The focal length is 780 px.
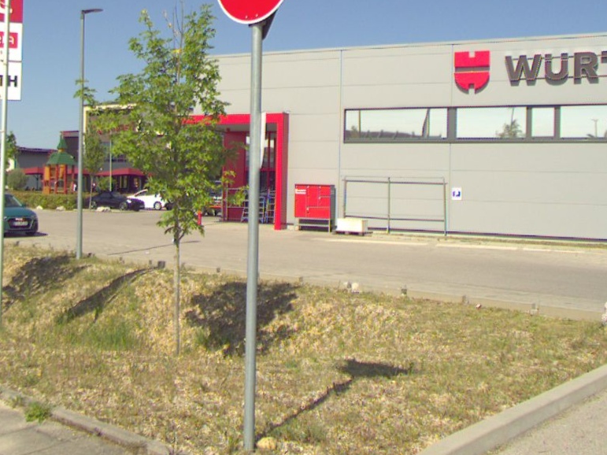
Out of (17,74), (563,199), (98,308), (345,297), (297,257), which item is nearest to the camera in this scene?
(345,297)

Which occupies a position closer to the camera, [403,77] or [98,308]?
[98,308]

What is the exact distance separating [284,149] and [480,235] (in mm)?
7650

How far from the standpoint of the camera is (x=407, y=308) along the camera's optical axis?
12.0m

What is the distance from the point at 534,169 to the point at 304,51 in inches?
361

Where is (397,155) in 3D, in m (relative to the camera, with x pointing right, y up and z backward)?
(3.29, 2.52, -28.87)

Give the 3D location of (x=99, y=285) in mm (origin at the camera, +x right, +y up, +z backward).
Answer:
(-4340, -1209, -16340)

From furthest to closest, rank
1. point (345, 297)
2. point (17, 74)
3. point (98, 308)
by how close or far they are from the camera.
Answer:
point (17, 74), point (98, 308), point (345, 297)

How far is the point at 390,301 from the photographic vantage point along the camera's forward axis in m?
12.6

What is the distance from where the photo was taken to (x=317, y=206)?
2928cm

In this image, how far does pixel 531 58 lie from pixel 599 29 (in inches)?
85.2

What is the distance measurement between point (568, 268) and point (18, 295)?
12.3 meters

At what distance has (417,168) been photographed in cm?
2866

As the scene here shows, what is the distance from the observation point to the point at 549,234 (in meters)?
27.4

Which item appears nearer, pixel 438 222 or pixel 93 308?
pixel 93 308

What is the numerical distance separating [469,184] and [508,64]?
13.5ft

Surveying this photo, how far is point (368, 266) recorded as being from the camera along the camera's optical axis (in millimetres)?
18257

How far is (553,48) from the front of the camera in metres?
27.0

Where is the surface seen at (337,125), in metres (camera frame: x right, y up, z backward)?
(1.22, 3.69, -29.54)

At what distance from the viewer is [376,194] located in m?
29.2

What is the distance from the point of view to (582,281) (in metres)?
16.4

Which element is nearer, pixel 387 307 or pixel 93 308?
pixel 387 307

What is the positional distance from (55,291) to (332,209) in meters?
14.3
